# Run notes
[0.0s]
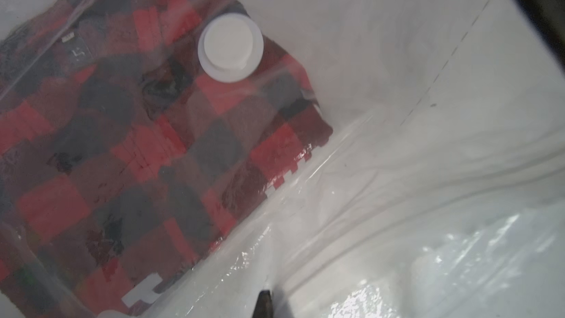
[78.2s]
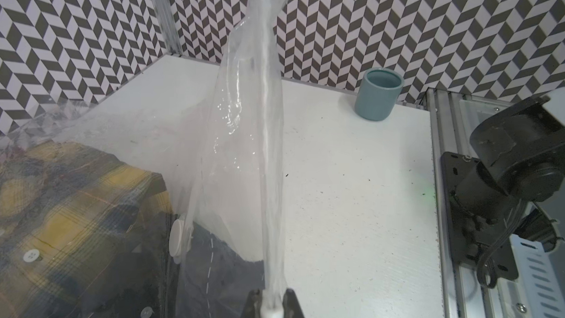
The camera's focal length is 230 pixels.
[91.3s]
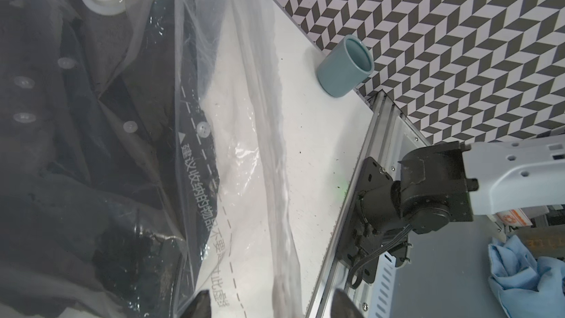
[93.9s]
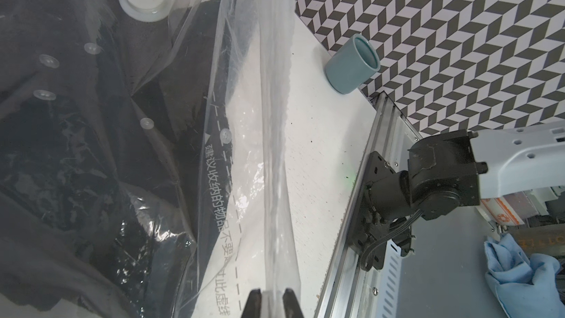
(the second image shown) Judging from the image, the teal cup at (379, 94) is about 10.1 cm long.
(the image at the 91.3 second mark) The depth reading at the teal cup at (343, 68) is 39.5 cm.
